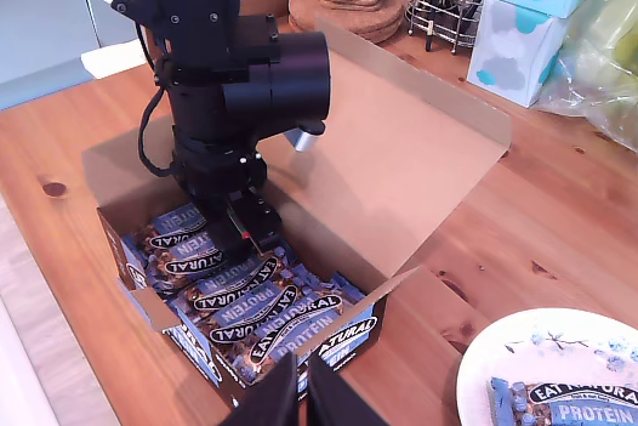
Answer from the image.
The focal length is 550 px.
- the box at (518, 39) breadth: 10.4 centimetres
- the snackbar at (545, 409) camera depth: 41.9 centimetres
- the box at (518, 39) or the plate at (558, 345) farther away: the box
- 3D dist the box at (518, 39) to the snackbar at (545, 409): 48.5 centimetres
